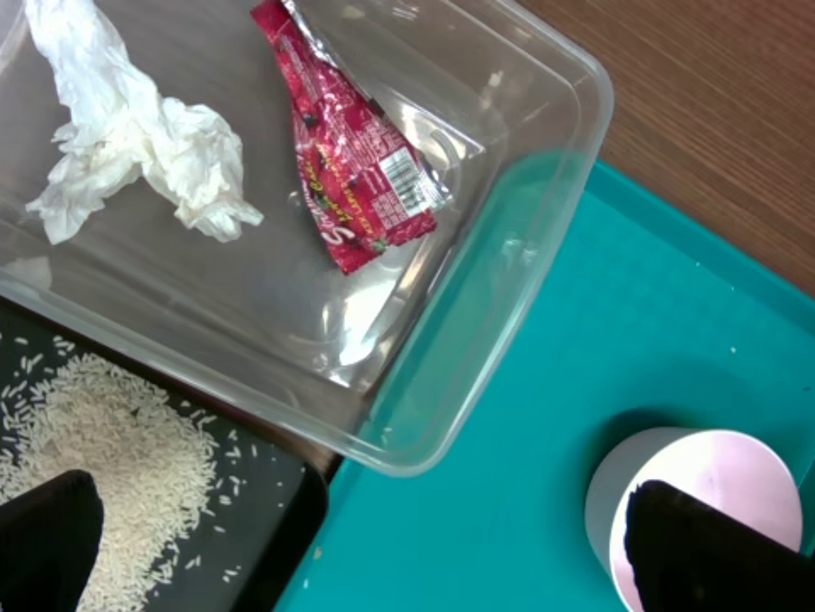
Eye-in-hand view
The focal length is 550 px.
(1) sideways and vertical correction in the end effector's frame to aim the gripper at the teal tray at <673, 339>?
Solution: 195 millimeters right and 99 millimeters down
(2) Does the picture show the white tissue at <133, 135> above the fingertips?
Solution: yes
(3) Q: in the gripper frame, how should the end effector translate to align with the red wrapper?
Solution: 3 millimeters right and 0 millimeters up
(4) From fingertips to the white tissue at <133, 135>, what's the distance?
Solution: 210 millimeters
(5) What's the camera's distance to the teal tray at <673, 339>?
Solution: 348 millimeters
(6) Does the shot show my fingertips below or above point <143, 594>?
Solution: above
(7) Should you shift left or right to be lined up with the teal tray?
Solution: right
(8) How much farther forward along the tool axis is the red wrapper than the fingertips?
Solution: 211 millimeters
